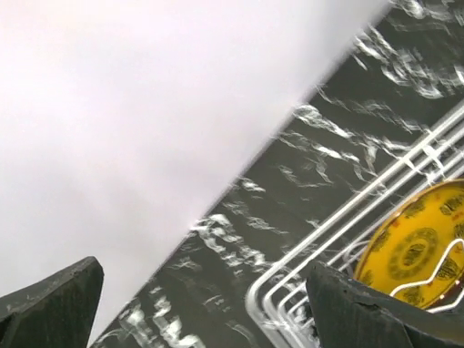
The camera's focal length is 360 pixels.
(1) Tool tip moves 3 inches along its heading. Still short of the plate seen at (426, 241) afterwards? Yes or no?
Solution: yes
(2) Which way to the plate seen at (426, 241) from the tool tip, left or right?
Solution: right
